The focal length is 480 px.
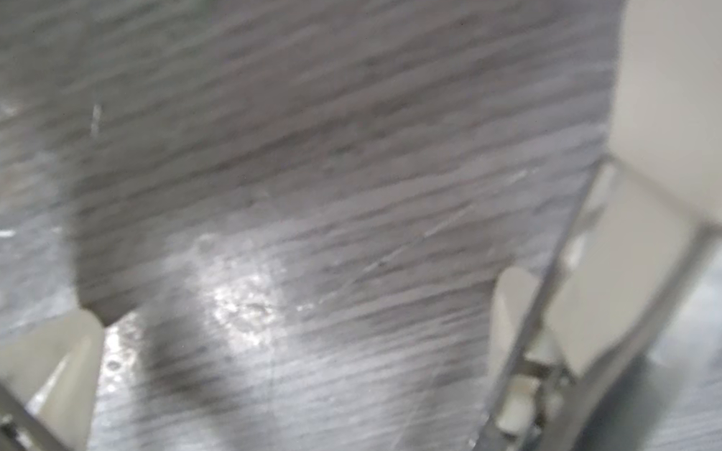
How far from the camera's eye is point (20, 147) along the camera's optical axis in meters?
0.066

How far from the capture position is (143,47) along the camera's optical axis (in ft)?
0.206

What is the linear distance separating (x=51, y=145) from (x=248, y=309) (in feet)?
0.127

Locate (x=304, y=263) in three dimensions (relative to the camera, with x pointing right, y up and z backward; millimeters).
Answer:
(-10, -6, -79)

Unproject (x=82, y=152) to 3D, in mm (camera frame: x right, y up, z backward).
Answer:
(-41, 10, -67)

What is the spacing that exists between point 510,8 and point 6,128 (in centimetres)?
7.0

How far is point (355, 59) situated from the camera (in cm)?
6.7

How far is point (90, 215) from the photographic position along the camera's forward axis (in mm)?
71

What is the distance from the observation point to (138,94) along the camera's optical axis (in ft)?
0.214

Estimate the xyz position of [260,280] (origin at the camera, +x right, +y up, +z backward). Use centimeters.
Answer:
(-1.8, -0.9, -8.0)

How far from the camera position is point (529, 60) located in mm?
71

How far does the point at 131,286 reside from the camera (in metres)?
0.077

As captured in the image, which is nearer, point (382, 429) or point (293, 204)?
point (293, 204)

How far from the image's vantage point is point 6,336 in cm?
7.8

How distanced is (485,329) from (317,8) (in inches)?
2.29

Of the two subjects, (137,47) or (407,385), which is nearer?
(137,47)

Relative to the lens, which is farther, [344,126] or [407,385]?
[407,385]

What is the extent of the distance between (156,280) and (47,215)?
0.019 m

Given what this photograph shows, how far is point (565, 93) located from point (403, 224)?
2.8 cm

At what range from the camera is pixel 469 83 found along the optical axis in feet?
0.232
